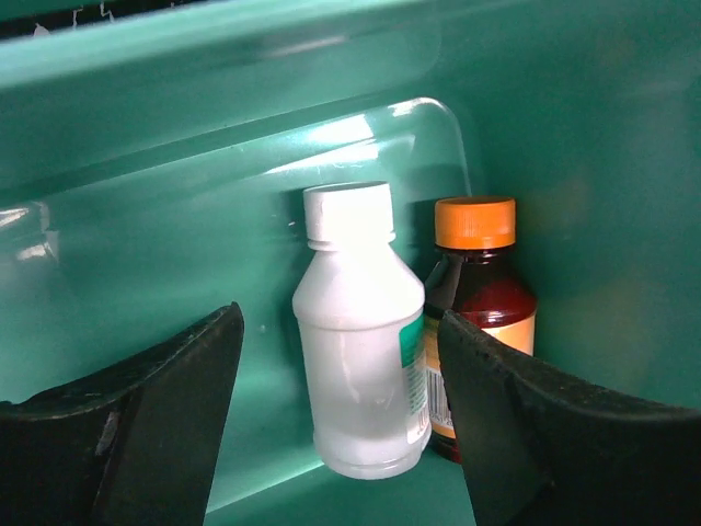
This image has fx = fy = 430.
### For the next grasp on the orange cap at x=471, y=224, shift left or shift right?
right

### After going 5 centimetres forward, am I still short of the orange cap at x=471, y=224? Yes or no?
no

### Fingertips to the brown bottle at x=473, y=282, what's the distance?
roughly 1.9 inches

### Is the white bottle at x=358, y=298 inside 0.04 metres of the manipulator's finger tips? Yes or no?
yes

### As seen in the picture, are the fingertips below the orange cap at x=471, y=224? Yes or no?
yes

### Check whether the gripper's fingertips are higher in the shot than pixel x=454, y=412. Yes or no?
yes

